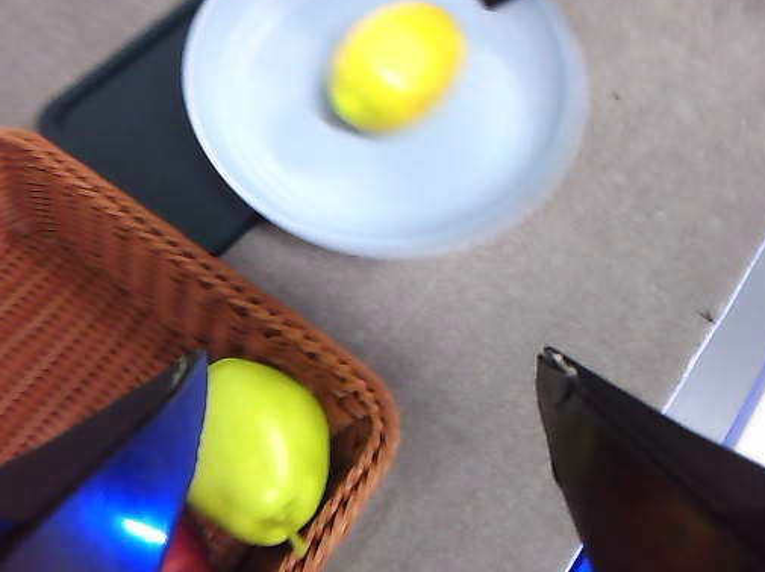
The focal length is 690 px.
> To get rid of the part of the basket at (38, 294) with a single half-width crop, which side should I cut away, left or right?
Left
> Say someone nudges the black tray at (118, 120) straight away from the middle of the picture. Would it slide right or left?
Left
> Does the right side of the frame lie nearer to the black tray at (118, 120) than the left side does?
No
